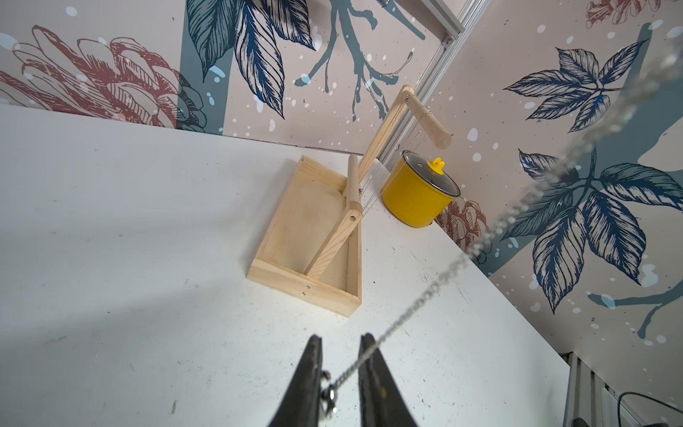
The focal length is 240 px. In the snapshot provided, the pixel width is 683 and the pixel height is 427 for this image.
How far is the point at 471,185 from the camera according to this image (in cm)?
69.5

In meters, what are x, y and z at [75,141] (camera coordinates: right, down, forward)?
(-0.365, -0.087, 0.330)

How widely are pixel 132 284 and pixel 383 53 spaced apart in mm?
693

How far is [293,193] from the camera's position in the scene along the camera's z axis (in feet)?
1.55

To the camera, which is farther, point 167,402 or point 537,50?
point 537,50

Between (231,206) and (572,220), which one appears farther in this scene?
(572,220)

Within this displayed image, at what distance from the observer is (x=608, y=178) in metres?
0.49

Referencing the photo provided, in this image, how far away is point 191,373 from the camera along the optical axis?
0.717ft

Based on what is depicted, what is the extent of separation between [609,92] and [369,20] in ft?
1.70

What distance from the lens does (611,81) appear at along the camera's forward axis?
476mm

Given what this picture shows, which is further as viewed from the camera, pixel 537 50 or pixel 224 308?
pixel 537 50

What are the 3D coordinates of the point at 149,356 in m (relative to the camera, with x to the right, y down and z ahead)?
(-0.169, 0.123, 0.213)

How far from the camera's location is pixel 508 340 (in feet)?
1.57

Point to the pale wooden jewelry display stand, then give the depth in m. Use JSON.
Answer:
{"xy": [307, 228], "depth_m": 0.425}

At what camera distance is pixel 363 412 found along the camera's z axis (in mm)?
81

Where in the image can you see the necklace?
(406, 314)

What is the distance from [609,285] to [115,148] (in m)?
0.95

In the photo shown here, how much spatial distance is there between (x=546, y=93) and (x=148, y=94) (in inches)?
32.73

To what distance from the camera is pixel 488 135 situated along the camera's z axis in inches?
25.63
